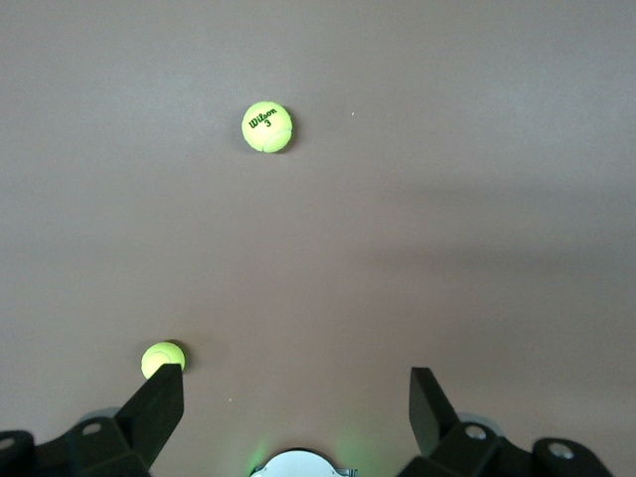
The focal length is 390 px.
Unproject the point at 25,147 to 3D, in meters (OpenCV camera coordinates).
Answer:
(-0.452, -0.145, 0.583)

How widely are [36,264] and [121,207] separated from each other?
7.24 inches

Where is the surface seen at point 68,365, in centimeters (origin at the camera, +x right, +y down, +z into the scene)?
(-44.8, 21.7, 67.5)

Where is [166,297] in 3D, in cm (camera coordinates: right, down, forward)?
(-25.7, 9.1, 63.8)

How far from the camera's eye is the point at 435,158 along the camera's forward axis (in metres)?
0.571

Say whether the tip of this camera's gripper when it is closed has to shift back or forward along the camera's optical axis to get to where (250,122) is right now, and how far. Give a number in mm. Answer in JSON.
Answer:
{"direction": "forward", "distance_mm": 345}

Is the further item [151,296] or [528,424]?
[528,424]

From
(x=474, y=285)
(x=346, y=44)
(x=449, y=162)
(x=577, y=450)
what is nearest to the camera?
(x=577, y=450)

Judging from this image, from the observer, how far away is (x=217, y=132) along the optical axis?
22.45 inches

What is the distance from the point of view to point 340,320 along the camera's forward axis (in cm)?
64.0

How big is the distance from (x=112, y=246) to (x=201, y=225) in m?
0.153

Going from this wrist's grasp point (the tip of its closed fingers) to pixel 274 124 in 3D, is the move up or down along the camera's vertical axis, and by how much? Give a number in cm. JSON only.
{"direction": "up", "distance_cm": 21.9}

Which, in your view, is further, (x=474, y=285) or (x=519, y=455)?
(x=474, y=285)

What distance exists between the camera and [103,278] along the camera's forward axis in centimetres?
63.3

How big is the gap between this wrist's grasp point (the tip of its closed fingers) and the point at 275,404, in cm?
57.1

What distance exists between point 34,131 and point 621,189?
89.0cm

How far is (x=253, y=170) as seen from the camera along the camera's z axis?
0.583 m

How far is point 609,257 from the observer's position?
0.601 meters

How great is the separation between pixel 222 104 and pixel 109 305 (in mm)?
382

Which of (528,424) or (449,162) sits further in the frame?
(528,424)

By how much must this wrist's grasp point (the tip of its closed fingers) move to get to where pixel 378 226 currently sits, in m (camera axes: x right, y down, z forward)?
(0.099, -0.088, 0.435)

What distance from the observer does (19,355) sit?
0.672 meters

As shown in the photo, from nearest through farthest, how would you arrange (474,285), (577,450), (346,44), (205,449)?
(577,450) < (346,44) < (474,285) < (205,449)

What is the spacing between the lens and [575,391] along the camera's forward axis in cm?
66.0

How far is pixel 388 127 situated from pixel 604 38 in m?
0.314

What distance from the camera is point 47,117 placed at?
0.571 m

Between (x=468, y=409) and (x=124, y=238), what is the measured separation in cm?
65.2
